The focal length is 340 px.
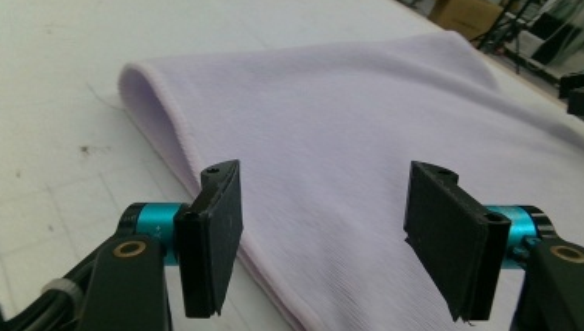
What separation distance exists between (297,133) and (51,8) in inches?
7.64

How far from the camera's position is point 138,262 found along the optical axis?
6.1cm

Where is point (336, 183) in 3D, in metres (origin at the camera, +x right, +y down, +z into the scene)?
(0.025, 0.010, 0.191)

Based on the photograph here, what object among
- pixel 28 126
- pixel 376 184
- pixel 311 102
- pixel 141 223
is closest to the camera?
pixel 141 223

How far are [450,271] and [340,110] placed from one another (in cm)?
17.6

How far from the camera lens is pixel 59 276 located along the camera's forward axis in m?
0.115

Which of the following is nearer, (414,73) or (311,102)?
(311,102)

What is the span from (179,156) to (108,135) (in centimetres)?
3.8

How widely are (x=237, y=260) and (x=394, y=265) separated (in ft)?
0.253

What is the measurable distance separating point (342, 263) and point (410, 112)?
6.50 inches

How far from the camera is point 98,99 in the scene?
0.600ft

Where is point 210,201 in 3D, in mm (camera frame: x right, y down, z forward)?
(-18, 8, 74)

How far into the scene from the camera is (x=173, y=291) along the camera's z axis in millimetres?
106

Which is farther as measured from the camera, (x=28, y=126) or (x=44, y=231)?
(x=28, y=126)

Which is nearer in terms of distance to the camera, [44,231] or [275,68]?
[44,231]

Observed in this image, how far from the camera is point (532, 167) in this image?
276 mm

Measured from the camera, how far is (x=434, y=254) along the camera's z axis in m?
0.084

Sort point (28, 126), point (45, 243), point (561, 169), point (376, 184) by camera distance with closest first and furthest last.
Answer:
point (45, 243) → point (28, 126) → point (376, 184) → point (561, 169)

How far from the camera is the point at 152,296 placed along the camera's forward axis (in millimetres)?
53

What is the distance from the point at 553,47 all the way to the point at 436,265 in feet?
12.129

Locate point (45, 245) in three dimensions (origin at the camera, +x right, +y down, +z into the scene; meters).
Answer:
(-0.090, 0.029, 0.121)

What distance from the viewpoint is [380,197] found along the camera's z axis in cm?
19.4

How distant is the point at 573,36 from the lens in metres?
2.818
